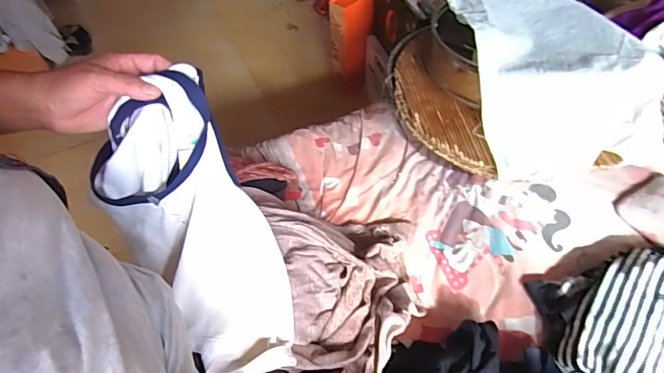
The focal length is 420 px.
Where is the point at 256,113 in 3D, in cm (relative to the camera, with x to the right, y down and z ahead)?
(-34.4, -33.0, 186.5)

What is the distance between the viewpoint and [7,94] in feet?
1.191

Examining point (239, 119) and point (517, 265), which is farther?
point (239, 119)

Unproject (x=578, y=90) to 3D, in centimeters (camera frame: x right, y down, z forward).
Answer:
(41.9, -16.6, 76.6)

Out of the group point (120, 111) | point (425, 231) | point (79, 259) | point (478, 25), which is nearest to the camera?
point (79, 259)

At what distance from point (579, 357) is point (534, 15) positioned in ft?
2.197

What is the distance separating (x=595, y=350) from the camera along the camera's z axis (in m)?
0.718

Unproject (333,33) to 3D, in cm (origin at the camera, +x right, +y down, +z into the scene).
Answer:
(0.0, -64.7, 177.9)

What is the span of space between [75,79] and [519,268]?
81.5 cm

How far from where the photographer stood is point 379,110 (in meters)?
1.138

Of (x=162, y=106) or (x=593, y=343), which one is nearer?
(x=162, y=106)

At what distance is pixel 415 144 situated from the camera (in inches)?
41.64

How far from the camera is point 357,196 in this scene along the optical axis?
96.7 centimetres

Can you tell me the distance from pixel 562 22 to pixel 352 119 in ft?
1.658

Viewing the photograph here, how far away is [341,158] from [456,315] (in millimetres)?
437

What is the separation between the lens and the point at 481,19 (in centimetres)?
85.2

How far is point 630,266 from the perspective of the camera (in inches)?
31.73

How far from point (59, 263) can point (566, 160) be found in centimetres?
79.1

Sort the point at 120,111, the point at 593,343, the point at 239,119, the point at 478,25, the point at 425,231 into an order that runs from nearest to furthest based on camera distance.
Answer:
the point at 120,111
the point at 593,343
the point at 478,25
the point at 425,231
the point at 239,119

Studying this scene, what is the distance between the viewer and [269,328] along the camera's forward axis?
0.611 metres

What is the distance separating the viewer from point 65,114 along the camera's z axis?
38.2 cm

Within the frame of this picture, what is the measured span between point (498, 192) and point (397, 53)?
394 millimetres

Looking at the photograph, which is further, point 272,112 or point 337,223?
point 272,112
